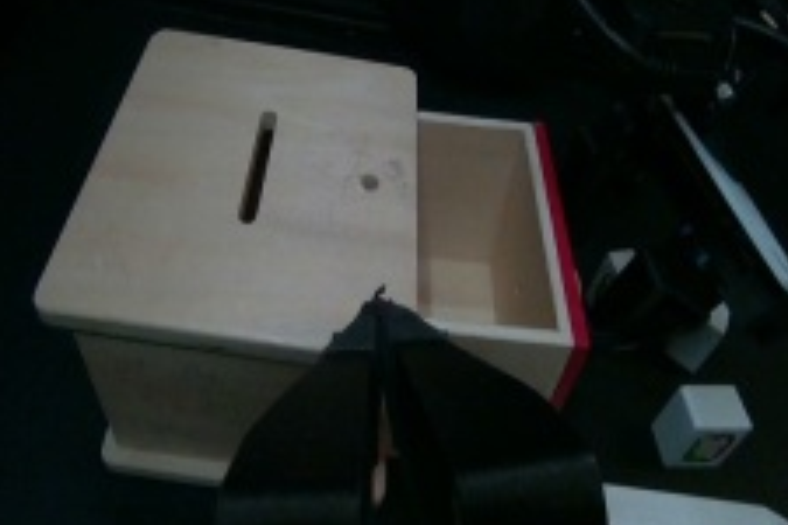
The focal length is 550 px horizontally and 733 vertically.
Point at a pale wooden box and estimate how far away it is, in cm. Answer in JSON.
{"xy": [187, 316], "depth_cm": 20.8}
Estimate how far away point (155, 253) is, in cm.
22.2
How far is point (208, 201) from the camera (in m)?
0.239
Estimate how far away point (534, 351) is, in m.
0.223
